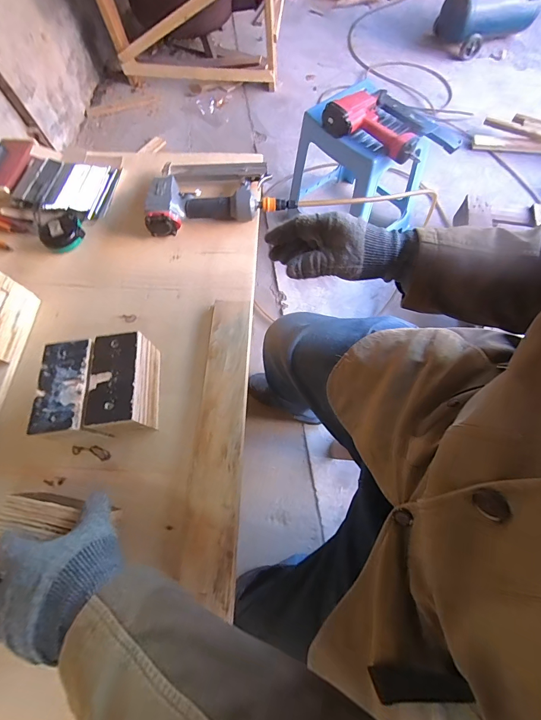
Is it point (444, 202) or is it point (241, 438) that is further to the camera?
point (444, 202)

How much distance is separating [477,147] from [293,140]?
0.819 m

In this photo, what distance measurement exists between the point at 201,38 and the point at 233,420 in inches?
80.41

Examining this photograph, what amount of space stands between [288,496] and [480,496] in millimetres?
877

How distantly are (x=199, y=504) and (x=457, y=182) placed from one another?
1558 mm

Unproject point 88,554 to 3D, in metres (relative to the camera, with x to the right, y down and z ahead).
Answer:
(-0.166, 0.174, 0.352)

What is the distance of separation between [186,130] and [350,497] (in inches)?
68.14

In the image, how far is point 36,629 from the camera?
1.097 ft

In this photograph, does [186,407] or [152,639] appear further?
[186,407]

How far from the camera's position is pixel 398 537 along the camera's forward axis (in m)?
0.399

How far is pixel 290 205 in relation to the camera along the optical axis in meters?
0.621

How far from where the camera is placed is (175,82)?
1537mm

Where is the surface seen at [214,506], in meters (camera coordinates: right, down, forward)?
(-0.068, 0.175, 0.458)

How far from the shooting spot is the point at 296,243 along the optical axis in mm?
413

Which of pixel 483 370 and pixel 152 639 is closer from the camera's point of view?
pixel 152 639

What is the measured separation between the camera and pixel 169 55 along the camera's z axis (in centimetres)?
164.7

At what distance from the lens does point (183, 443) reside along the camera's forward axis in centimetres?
49.5

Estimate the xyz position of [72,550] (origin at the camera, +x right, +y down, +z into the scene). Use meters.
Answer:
(-0.182, 0.171, 0.355)

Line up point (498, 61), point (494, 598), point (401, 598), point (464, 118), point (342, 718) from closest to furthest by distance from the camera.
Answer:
point (494, 598), point (342, 718), point (401, 598), point (464, 118), point (498, 61)

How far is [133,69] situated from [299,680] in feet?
7.210

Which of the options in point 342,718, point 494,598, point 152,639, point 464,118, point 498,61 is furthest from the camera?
point 498,61

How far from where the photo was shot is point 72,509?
433 mm

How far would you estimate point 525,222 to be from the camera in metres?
1.057
